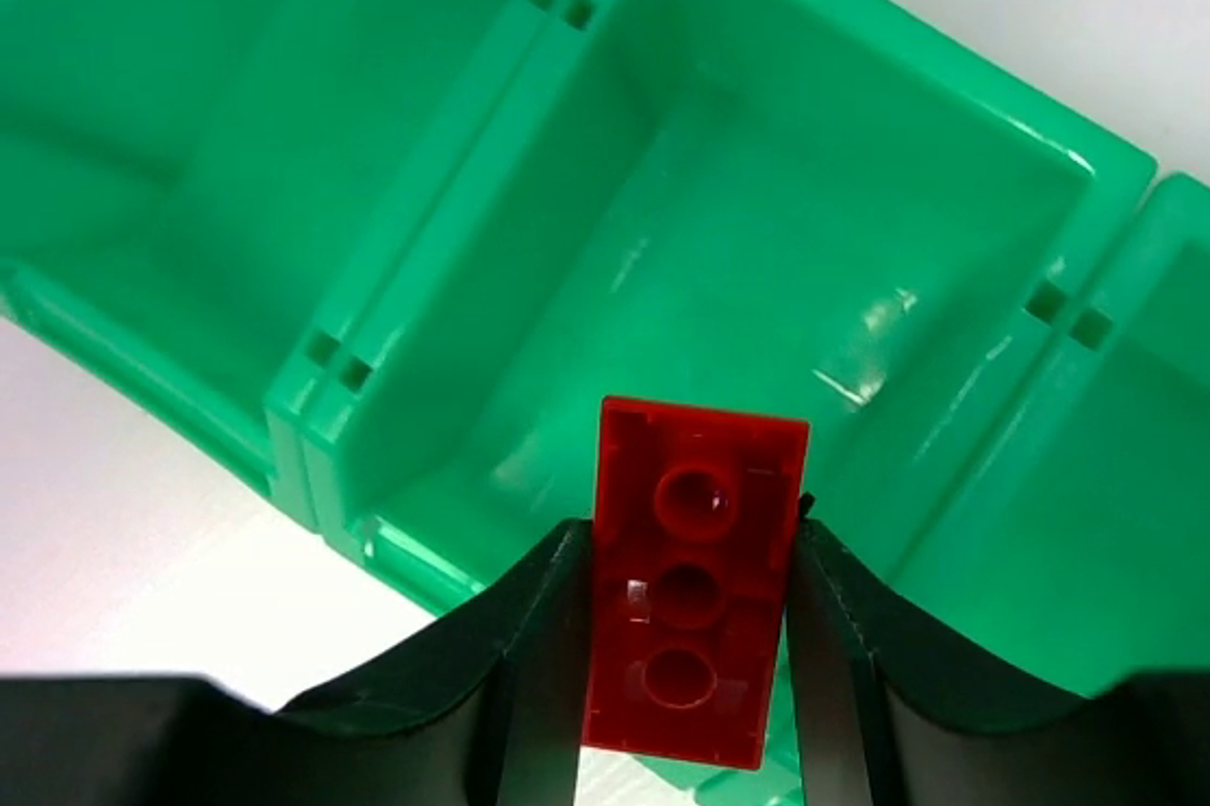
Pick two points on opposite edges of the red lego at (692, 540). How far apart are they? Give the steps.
Real size ≈ 5.9 cm
Edges: (664, 758), (710, 409)
Apparent size = √((710 - 664)² + (758 - 409)²) = 352 px
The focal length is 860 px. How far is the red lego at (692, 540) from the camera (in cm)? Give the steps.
Distance = focal length × real size / apparent size = 860 × 5.9 / 352 = 14.4 cm
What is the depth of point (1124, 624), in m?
0.239
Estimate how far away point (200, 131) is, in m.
0.258
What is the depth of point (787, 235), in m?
0.245
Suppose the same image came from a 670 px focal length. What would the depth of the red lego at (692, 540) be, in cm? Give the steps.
Distance = focal length × real size / apparent size = 670 × 5.9 / 352 = 11.2 cm
